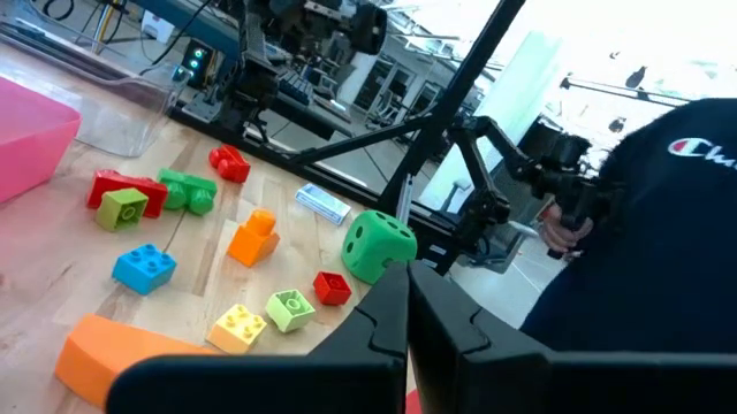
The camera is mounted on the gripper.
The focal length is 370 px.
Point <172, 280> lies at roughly 33 cm from the camera.
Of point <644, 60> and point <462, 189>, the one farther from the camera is point <644, 60>.
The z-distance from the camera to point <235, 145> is 71 cm.
